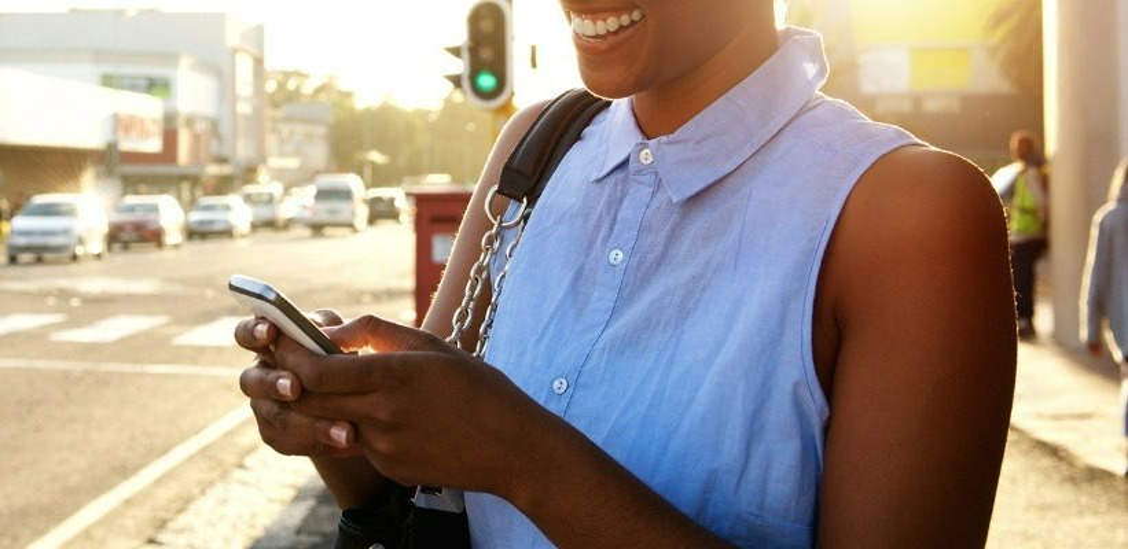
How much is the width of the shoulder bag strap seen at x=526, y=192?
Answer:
Roughly 3 centimeters
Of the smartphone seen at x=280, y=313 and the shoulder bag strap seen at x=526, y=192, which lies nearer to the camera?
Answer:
The smartphone
